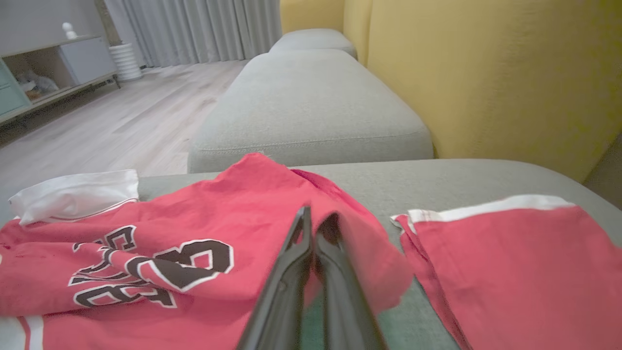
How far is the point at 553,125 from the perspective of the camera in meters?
0.399

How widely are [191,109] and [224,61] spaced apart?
1.877 meters

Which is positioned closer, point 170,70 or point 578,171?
point 578,171

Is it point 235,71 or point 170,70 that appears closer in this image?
point 235,71

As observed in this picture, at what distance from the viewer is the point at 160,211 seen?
0.810 feet

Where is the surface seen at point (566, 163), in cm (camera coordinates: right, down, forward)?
(49.8, -6.1, 44.6)

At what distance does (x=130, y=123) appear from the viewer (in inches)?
62.22

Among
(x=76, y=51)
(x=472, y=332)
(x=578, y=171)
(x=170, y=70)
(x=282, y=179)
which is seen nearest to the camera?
(x=472, y=332)

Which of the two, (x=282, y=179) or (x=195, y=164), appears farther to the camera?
(x=195, y=164)

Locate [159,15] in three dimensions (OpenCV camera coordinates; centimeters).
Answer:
(-188.6, -222.5, 285.8)

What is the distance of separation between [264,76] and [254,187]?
26.17 inches

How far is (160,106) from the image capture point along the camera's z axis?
71.23 inches

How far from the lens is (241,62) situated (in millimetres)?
3033

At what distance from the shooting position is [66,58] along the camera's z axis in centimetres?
182.1

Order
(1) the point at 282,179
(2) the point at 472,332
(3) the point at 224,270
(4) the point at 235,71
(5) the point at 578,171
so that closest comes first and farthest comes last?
(2) the point at 472,332
(3) the point at 224,270
(1) the point at 282,179
(5) the point at 578,171
(4) the point at 235,71

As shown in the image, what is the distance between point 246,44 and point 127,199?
11.399 feet

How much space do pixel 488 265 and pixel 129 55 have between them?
11.478 ft

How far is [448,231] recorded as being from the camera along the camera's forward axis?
19.5cm

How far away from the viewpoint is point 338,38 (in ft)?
5.456

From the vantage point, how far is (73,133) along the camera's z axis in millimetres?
1520

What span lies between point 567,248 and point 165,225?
336mm

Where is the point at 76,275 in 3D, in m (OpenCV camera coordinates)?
(-0.188, 0.065, 0.184)

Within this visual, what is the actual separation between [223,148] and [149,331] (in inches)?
15.81
